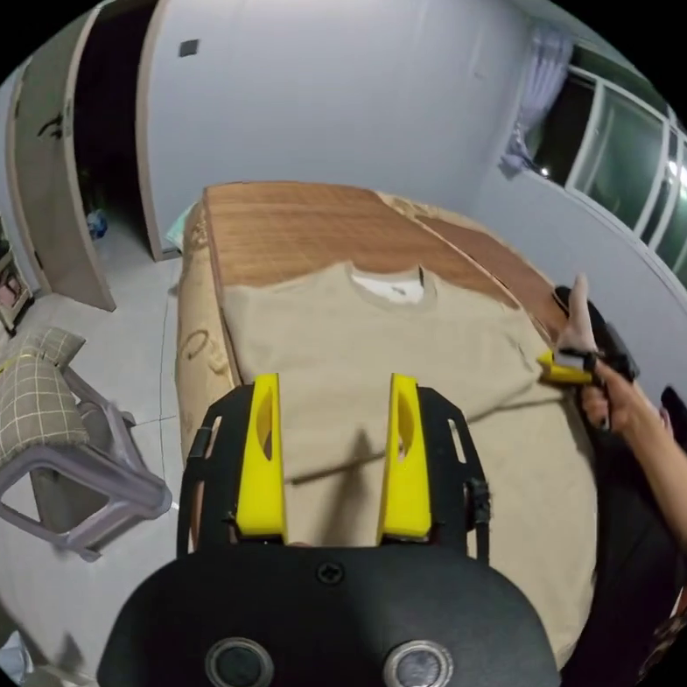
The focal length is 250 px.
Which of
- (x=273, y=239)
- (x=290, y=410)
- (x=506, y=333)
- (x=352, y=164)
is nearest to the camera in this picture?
(x=290, y=410)

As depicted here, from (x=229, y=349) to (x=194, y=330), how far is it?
0.09 meters

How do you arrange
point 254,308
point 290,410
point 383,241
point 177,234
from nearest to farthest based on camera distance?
point 290,410 < point 254,308 < point 383,241 < point 177,234

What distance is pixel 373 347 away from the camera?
1.227 feet

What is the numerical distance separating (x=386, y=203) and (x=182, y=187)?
1.34 meters

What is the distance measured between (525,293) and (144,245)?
2.64 metres

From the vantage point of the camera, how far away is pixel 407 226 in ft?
3.11

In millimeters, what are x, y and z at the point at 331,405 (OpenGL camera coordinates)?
(-14, -72, -284)

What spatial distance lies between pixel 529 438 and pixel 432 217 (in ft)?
4.07

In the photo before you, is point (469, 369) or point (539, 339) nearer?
point (469, 369)

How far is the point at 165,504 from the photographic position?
1.814ft

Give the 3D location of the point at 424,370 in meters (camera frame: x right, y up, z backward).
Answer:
(0.125, -0.039, -0.366)

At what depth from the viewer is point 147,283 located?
52.17 inches

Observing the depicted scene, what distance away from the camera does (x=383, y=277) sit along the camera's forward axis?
0.55 metres

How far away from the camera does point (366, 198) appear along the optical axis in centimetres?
112.8

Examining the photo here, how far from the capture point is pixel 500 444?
30.6 centimetres

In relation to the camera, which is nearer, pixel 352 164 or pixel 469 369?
pixel 469 369

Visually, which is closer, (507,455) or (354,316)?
(507,455)

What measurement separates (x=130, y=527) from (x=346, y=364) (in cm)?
89.3

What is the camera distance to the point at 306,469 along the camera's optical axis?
0.22m

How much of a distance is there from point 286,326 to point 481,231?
1.62 m

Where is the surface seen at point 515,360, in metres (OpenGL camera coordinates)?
(0.364, -0.023, -0.454)

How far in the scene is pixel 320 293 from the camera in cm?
43.3
